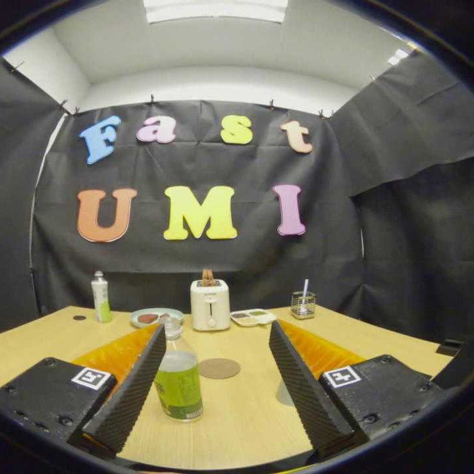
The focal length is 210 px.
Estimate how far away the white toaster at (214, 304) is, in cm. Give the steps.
True span ~ 11.6 cm
Opposite edges: (191, 306), (229, 303)
Span in the image = sqrt((229 - 191)**2 + (306 - 303)**2) = 38 px
Depth = focal length * true span / span in the image = 210 * 11.6 / 38 = 64.1 cm
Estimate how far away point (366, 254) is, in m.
0.96
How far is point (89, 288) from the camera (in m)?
0.80
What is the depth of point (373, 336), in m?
0.41
